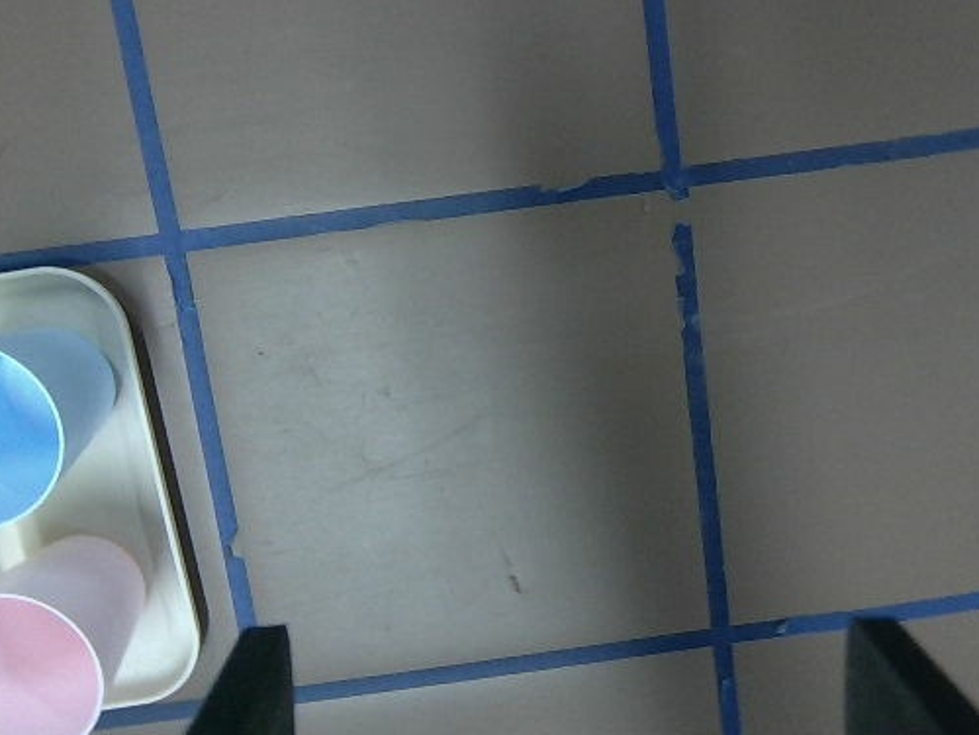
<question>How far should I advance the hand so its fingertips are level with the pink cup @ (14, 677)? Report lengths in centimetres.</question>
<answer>20.9 cm</answer>
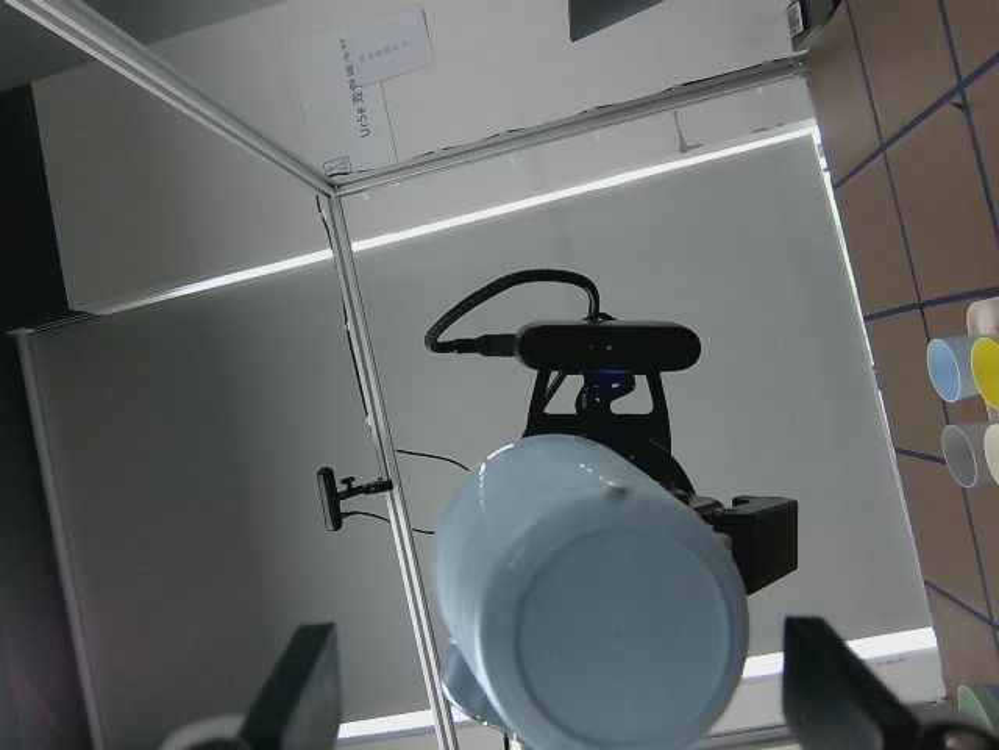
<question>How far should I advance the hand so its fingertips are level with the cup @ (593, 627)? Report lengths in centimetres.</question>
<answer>2.3 cm</answer>
